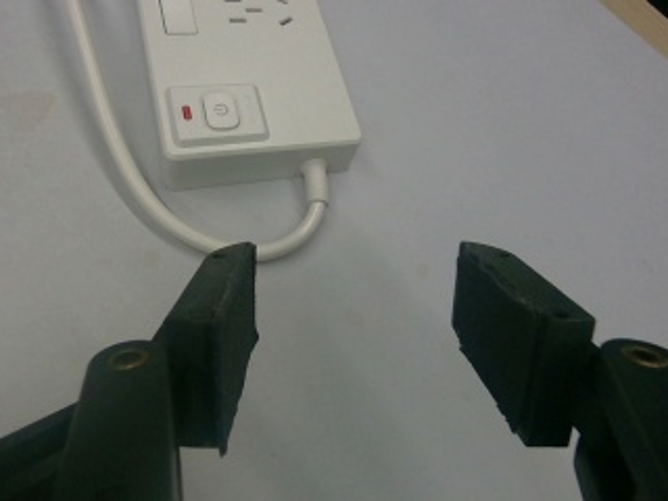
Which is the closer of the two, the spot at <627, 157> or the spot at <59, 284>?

The spot at <59, 284>.

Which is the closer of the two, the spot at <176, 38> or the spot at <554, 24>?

The spot at <176, 38>.

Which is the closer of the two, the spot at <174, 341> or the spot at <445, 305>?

The spot at <174, 341>.

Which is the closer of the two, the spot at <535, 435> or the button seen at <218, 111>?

The spot at <535, 435>.

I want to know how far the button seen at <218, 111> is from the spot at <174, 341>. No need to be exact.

Approximately 135 millimetres.

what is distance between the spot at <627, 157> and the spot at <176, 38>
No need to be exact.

Approximately 266 millimetres.

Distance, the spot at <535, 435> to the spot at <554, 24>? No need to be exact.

Approximately 326 millimetres.

